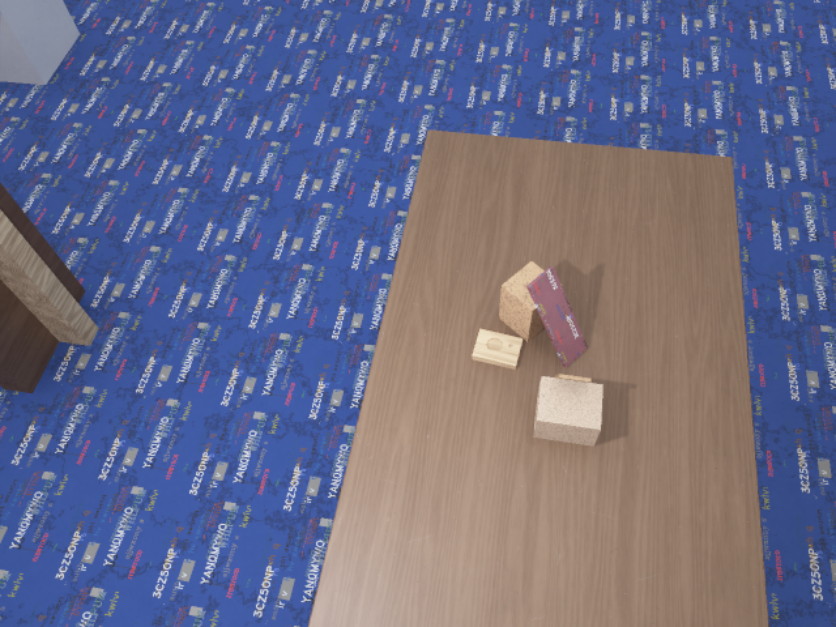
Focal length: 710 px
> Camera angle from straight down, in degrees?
33
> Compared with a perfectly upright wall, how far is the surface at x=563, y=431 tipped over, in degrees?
0
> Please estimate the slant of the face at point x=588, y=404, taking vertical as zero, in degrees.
90
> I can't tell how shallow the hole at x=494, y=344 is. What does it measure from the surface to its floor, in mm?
4
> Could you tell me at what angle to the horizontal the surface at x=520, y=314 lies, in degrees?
90
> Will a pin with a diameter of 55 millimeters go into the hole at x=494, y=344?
nope
